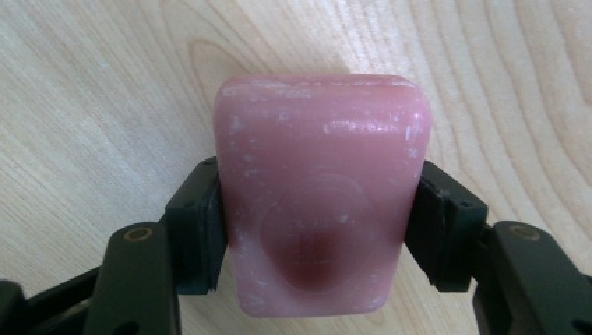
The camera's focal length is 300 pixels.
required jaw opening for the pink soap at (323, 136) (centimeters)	4.7
